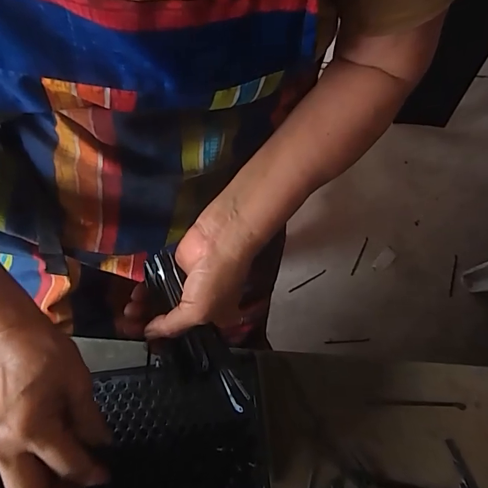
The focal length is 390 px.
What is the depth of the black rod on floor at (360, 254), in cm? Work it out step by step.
Opposite edges: (368, 238), (351, 276)
Physical size ≈ 10.7 cm
Size in pixels = sqrt((368 - 351)^2 + (276 - 238)^2) = 42 px
Depth = focal length * physical size / size in pixels = 390 * 10.7 / 42 = 99.4 cm
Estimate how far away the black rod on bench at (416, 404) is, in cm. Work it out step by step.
Opposite edges: (366, 402), (466, 406)
Physical size ≈ 11.7 cm
Size in pixels = sqrt((466 - 366)^2 + (406 - 402)^2) = 100 px
Depth = focal length * physical size / size in pixels = 390 * 11.7 / 100 = 45.6 cm
